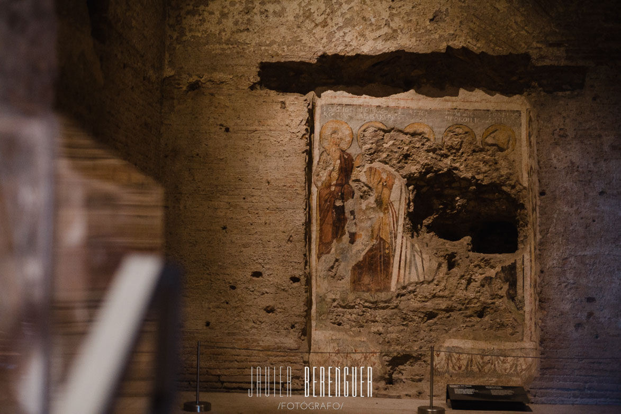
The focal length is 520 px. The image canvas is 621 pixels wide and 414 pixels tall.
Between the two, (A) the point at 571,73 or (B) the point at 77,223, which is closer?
(B) the point at 77,223

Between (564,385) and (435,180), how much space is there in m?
2.17

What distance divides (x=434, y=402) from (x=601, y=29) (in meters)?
3.77

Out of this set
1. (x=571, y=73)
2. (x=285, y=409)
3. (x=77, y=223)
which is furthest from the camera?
(x=571, y=73)

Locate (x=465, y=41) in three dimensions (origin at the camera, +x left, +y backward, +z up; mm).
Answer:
(-1455, -4902, 1557)

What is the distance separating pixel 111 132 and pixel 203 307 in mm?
1792

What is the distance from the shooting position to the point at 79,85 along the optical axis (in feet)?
11.2

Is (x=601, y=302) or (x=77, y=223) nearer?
(x=77, y=223)

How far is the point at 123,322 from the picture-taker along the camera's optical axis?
4.79ft

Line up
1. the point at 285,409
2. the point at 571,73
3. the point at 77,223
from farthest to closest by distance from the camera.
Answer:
1. the point at 571,73
2. the point at 285,409
3. the point at 77,223

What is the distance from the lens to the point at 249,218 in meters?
4.90

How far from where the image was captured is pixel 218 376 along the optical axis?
4.76m

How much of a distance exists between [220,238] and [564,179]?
3231 millimetres

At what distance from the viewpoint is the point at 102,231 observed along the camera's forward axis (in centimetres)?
195

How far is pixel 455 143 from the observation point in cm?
505

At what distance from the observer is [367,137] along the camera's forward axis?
509 centimetres

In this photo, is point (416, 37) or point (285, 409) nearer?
point (285, 409)

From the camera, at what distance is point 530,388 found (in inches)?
184

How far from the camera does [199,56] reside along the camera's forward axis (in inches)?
200

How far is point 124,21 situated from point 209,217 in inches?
72.1

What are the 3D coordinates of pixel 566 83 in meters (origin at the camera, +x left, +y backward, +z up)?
(-2.44, -4.97, 1.18)

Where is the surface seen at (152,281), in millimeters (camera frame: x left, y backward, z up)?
(424, -1404, -200)

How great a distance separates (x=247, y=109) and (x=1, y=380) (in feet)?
12.3
